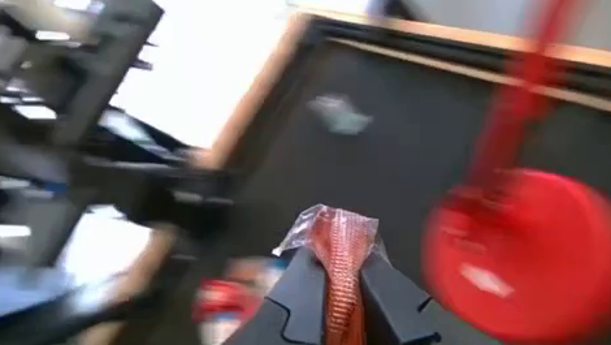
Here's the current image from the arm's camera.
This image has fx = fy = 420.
Comparing the red candy located at (339, 259) with point (510, 162), the nearer to the camera is the red candy located at (339, 259).
Measured from the camera, point (610, 74) is 365 mm away.
The photo places point (511, 17) at a depth of 544 mm.
Going straight from point (446, 31) to the red candy located at (339, 259) covers 487 mm.
